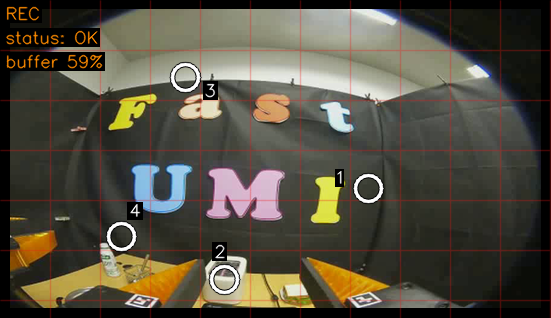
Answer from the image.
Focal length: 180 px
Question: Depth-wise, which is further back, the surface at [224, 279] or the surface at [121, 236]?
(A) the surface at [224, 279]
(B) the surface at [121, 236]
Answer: (B) the surface at [121, 236]

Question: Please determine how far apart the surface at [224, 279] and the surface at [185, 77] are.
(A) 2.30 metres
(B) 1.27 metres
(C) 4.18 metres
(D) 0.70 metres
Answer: (B) 1.27 metres

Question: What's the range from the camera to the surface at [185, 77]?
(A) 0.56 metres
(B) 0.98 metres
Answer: (B) 0.98 metres

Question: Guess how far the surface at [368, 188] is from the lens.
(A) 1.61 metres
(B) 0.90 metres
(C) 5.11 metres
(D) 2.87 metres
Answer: (B) 0.90 metres

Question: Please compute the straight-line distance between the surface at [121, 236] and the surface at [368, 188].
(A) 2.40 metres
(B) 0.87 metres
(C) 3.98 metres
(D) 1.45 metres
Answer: (D) 1.45 metres

